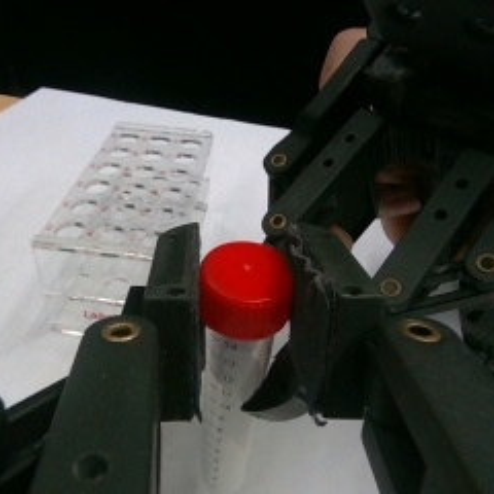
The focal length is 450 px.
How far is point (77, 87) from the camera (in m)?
1.25
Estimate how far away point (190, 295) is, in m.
0.07
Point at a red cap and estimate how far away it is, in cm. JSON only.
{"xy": [245, 280], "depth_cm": 10.0}
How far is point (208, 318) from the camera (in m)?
0.10
